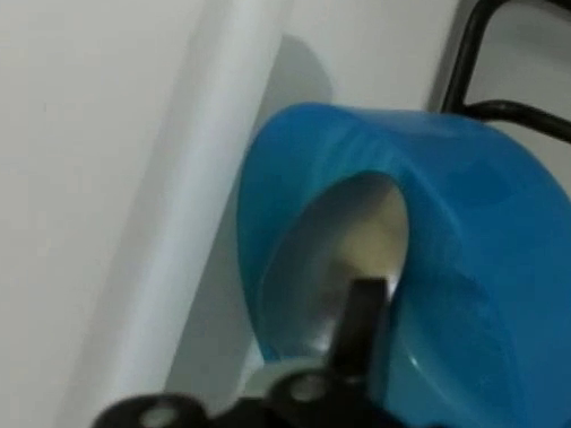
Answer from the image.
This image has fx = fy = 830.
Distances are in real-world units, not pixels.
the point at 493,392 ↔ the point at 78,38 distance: 12.8 cm
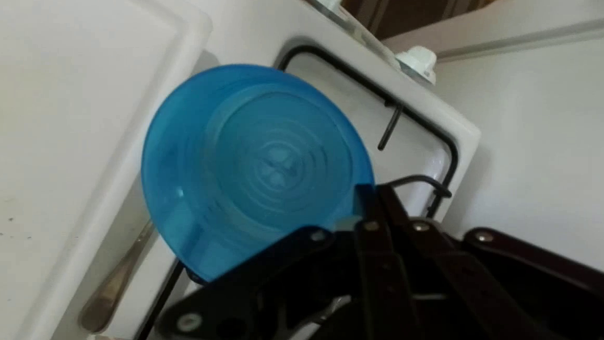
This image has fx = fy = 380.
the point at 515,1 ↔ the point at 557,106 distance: 20.7 cm
